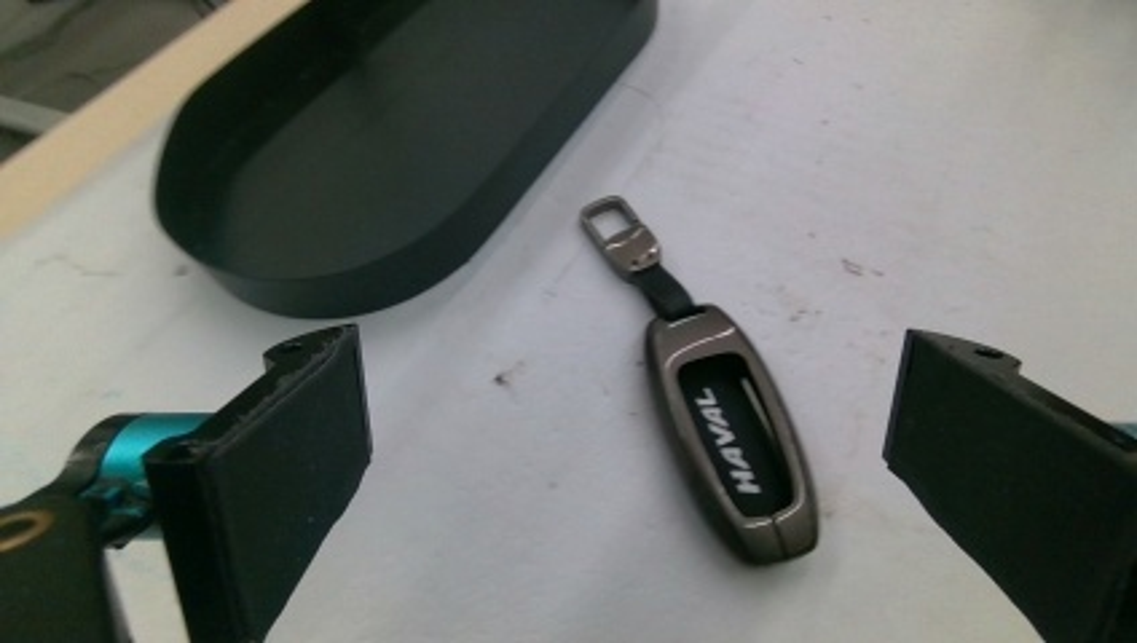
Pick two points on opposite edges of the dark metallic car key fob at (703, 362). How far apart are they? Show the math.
Physical span ≈ 12.8 cm
Endpoints: (650, 232), (783, 559)
Span in pixels = √((783 − 650)² + (559 − 232)²) = 353 px
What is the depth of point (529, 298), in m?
0.235
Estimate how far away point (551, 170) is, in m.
0.268
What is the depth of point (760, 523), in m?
0.171
